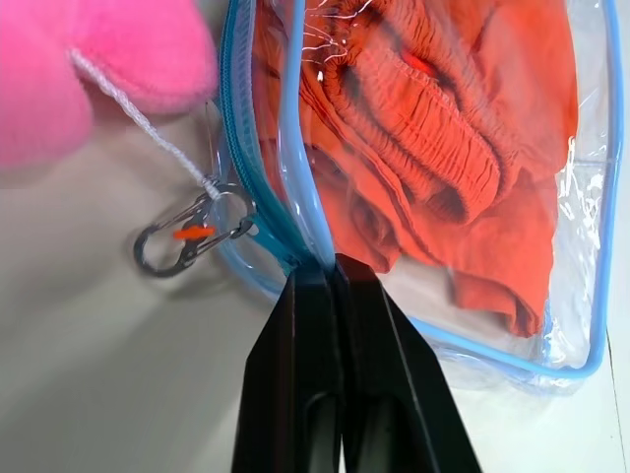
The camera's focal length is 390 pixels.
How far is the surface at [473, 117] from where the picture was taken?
15.6 cm
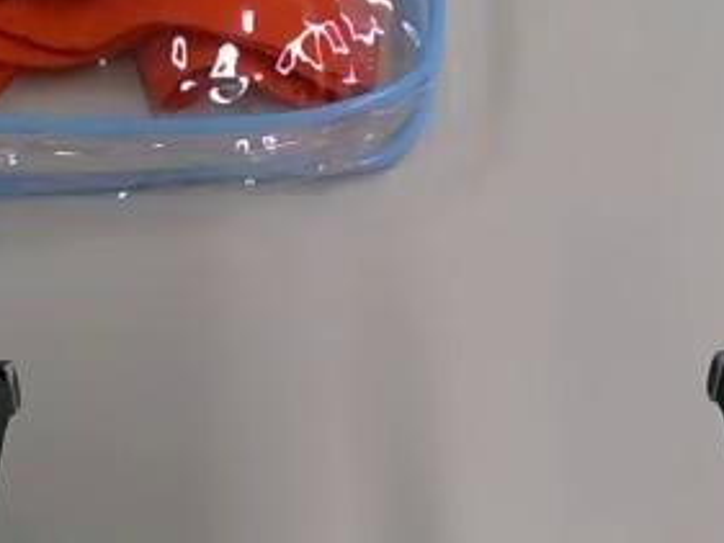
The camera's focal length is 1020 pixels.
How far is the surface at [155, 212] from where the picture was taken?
25.1 cm
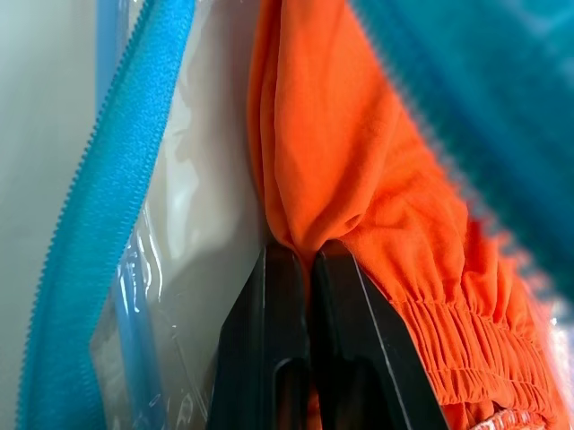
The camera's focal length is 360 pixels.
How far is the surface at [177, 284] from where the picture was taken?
8.3 cm
